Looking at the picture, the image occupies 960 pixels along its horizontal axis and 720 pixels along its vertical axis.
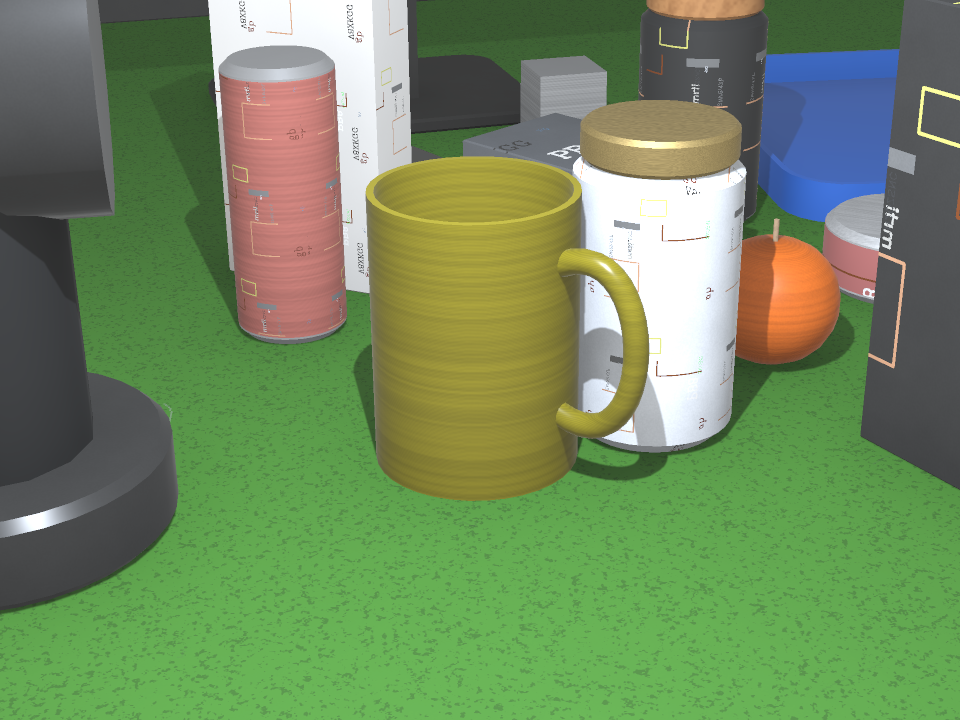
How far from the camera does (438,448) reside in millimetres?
616

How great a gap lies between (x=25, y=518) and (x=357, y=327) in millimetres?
263

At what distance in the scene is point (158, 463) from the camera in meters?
0.587

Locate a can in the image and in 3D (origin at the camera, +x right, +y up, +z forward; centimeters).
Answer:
(284, 192), at (-8.9, 7.7, 72.6)

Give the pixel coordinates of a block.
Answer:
(561, 87)

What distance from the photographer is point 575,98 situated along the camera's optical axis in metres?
1.048

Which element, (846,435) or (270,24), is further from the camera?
(270,24)

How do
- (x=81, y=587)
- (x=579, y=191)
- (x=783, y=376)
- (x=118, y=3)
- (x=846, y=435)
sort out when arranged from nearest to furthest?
1. (x=81, y=587)
2. (x=579, y=191)
3. (x=846, y=435)
4. (x=783, y=376)
5. (x=118, y=3)

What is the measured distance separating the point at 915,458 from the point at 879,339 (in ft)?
0.165

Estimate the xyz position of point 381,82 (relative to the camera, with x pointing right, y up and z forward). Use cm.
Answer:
(-4.8, 13.5, 77.5)

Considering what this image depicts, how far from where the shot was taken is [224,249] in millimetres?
880

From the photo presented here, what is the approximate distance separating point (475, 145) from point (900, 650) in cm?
39.4

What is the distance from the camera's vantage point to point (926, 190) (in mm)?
604

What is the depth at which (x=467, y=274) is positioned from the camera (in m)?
0.583

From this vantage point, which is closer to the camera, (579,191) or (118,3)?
(579,191)

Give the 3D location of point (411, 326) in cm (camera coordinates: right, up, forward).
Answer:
(-2.6, 1.3, 60.0)

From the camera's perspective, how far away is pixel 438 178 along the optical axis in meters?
0.649

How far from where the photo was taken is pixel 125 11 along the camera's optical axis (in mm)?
1072

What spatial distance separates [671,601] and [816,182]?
1.357 ft
